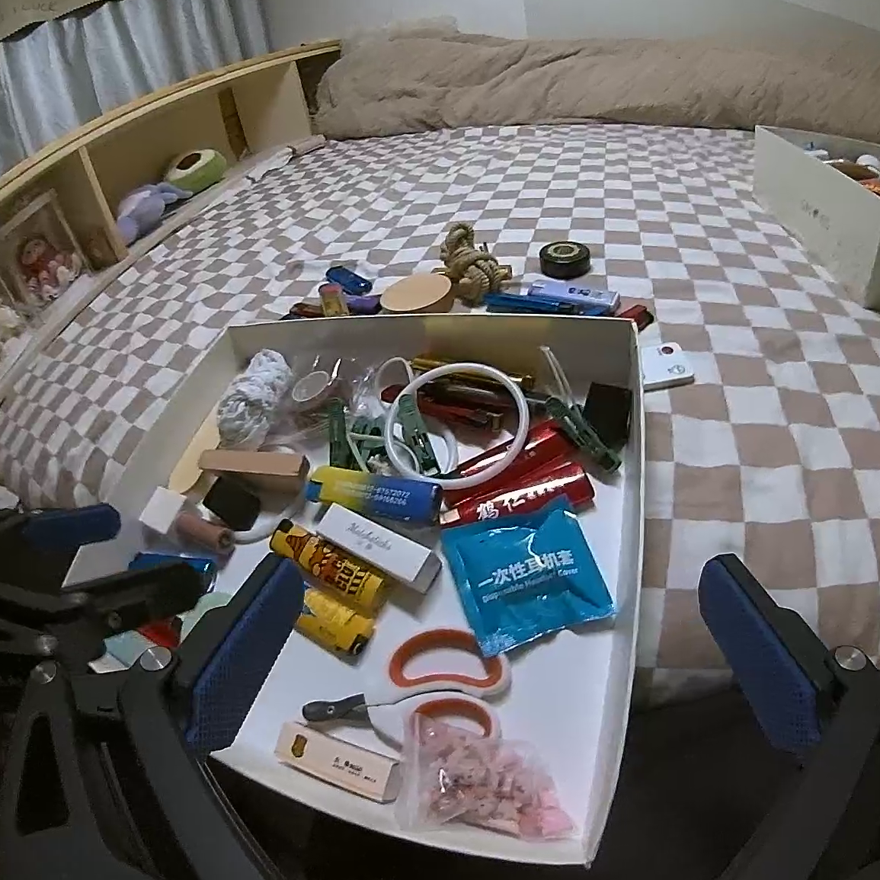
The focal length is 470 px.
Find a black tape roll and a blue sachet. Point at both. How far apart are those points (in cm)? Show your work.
Black tape roll: pixel (564, 259), depth ~ 41.9 cm
Blue sachet: pixel (526, 571), depth ~ 20.5 cm
Difference across the image ~ 22.5 cm
Depth difference = 41.9 - 20.5 = 21.4 cm
Total distance = sqrt(difference across the image**2 + depth difference**2) = sqrt(22.5**2 + 21.4**2) = 31.1 cm
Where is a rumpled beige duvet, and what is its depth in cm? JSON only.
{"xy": [614, 82], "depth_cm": 87.7}
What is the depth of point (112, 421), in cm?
33.1
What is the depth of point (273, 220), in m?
0.668
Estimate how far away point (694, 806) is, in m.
0.128
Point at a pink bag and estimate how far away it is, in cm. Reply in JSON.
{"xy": [481, 776], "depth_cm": 14.0}
